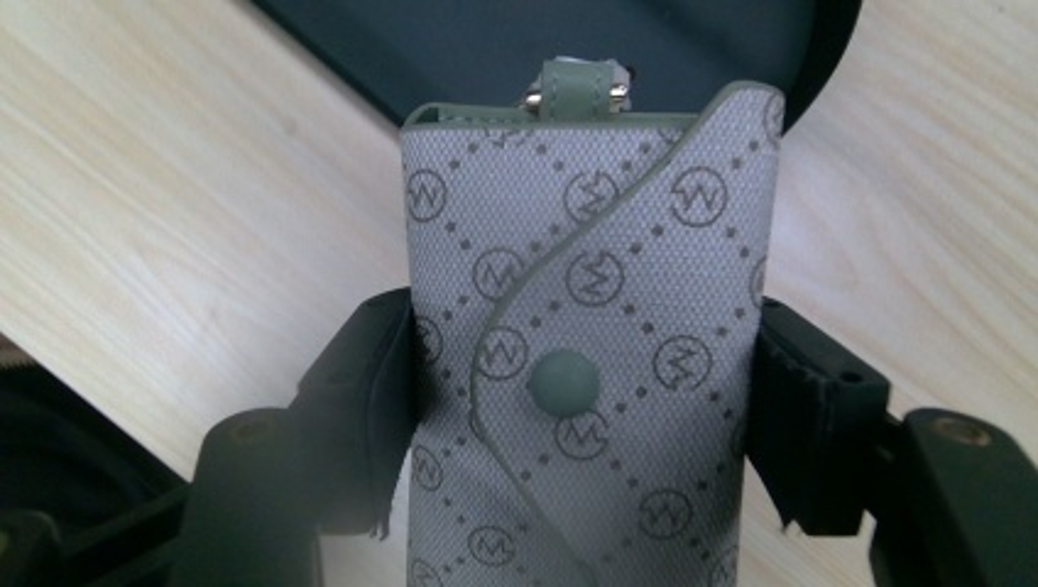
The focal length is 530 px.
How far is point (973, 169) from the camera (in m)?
0.186
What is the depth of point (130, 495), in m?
0.282
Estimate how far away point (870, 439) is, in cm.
6.8
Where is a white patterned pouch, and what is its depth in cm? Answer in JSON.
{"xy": [588, 211], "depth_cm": 7.6}
